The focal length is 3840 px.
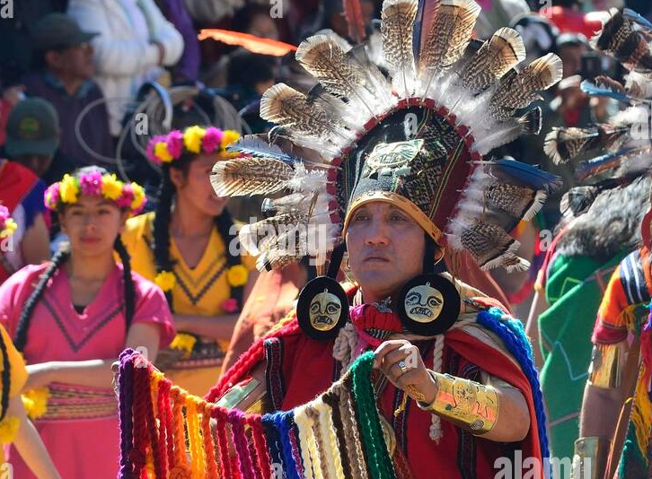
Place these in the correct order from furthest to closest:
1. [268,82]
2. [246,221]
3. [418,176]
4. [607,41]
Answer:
[268,82]
[246,221]
[607,41]
[418,176]

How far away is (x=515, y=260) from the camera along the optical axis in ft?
32.0

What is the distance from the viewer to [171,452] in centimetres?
894

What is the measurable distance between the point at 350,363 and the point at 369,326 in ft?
0.33

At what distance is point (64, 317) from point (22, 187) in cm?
240

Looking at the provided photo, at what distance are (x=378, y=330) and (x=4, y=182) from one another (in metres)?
8.60

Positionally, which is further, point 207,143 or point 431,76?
point 207,143

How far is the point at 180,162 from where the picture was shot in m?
16.2

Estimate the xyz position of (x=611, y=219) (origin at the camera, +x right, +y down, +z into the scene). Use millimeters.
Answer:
(1038, -73, 13993)

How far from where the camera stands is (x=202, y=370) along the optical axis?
1602 cm

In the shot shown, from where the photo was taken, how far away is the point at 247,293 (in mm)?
16199

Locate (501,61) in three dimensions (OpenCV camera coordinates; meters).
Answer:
(0.44, -0.44, 9.58)

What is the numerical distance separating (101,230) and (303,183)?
5.59 metres

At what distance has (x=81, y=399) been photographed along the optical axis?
15.2 metres

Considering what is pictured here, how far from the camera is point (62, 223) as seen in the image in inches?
613

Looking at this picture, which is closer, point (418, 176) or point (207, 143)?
point (418, 176)

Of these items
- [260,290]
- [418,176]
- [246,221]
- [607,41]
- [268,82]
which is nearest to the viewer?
[418,176]

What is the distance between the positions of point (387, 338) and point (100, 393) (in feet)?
20.2

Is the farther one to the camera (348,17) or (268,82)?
(268,82)

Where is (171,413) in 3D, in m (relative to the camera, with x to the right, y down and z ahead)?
(-0.36, 0.41, 8.95)

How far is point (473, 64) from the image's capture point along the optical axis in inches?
378

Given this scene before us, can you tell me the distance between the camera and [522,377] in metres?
8.91

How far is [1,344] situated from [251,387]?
16.3ft
